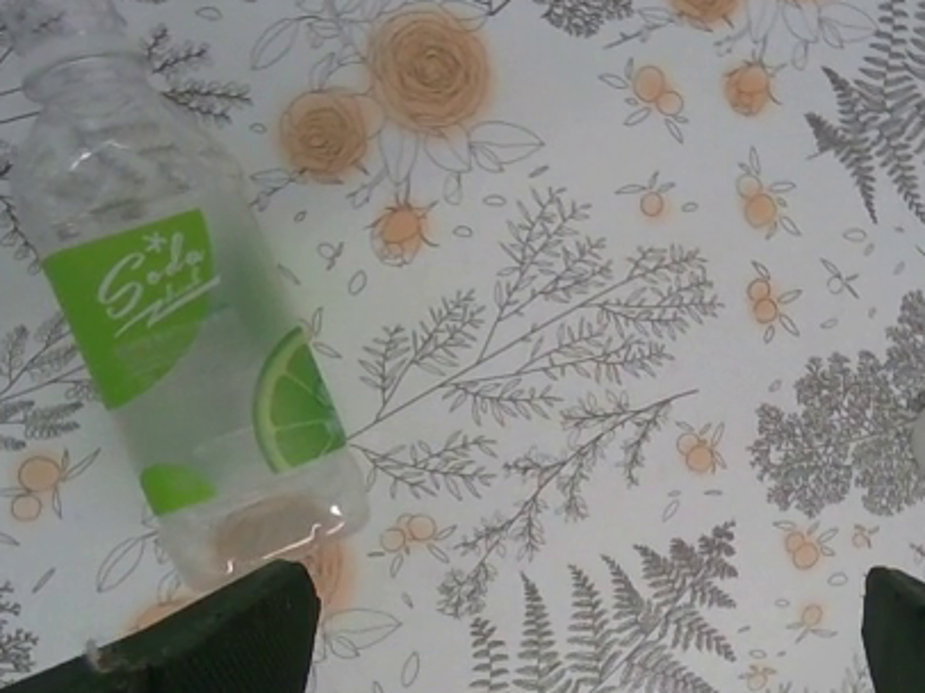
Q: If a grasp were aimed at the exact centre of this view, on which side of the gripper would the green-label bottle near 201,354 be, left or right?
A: Left
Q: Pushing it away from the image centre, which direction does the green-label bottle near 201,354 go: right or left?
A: Left
